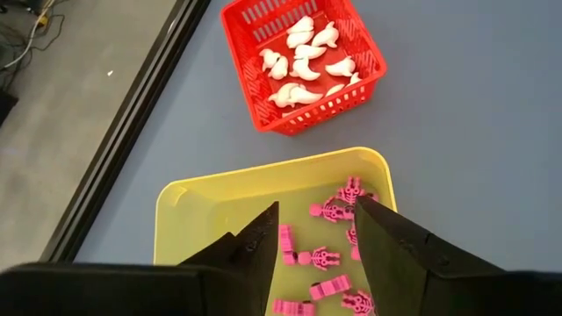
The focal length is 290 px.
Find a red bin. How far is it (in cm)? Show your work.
Position in the image: (353, 43)
Opposite edges: (238, 76), (368, 32)
Size in pixels = sqrt((368 - 238)^2 + (76 - 32)^2) = 137 px
Actual size ≈ 11.5 cm
Distance from the camera = focal length * actual size / size in pixels = 290 * 11.5 / 137 = 24.3 cm
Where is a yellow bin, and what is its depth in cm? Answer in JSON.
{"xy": [198, 204], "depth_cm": 26.8}
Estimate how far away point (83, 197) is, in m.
0.34
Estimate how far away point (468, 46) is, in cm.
25.1
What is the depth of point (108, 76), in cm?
169.1
